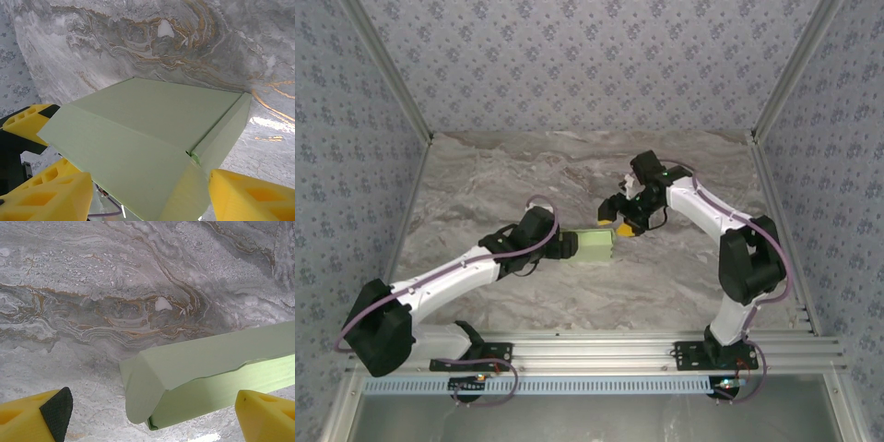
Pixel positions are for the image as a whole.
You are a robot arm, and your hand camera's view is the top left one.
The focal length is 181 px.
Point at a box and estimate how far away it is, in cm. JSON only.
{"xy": [147, 147], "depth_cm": 11.2}
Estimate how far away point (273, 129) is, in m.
0.161
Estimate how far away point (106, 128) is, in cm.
13.9
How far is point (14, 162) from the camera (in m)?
0.206
